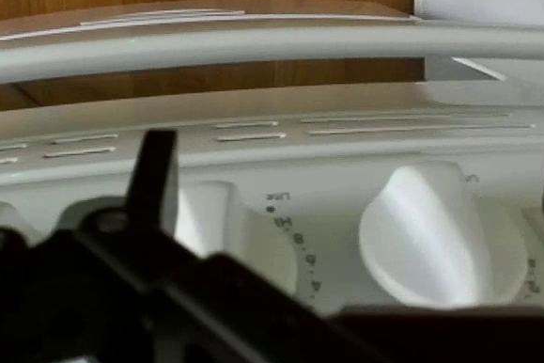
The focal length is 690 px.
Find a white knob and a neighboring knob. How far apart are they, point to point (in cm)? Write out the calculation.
White knob: at (441, 233), depth ≈ 20.3 cm
Neighboring knob: at (239, 238), depth ≈ 20.5 cm
Difference across the image ≈ 6.0 cm
Depth difference = 20.5 - 20.3 = 0.2 cm
Straight-line distance = sqrt(difference across the image^2 + depth difference^2) = sqrt(6.0^2 + 0.2^2) = 6.0 cm
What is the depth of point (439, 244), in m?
0.203
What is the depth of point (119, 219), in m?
0.115
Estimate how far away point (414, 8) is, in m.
1.112
